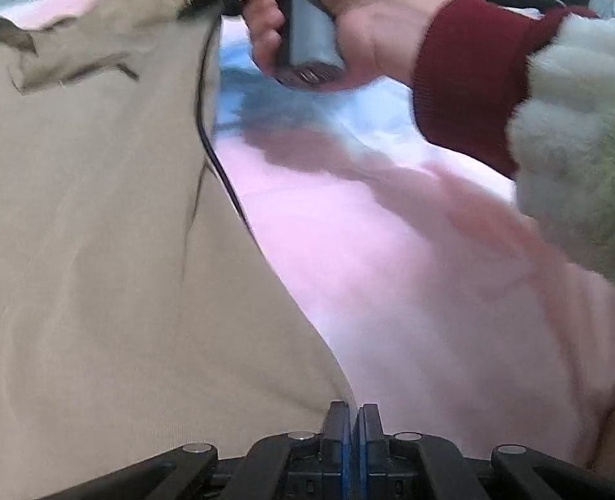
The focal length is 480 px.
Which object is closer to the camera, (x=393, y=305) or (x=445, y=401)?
(x=445, y=401)

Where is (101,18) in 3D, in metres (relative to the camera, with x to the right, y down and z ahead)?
(-0.221, -0.249, 0.431)

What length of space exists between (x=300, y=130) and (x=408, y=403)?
0.231 m

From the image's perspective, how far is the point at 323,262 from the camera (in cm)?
25.0

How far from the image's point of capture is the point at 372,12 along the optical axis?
248 mm

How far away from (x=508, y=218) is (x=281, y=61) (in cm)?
17.4

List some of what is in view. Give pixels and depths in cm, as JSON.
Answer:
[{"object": "bed", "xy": [413, 265], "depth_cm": 25.2}]

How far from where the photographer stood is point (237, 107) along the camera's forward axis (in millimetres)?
368

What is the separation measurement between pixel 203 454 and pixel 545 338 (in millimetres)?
189

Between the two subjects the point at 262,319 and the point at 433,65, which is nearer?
the point at 262,319

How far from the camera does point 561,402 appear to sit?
0.628 ft

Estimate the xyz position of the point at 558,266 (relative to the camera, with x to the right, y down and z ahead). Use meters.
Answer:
(0.148, 0.007, 0.256)

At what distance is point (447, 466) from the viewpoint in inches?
3.33

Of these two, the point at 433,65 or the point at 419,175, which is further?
the point at 419,175

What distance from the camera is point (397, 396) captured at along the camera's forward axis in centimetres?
19.0

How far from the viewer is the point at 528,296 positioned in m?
0.238

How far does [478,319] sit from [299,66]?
175mm

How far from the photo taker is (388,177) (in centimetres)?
31.9
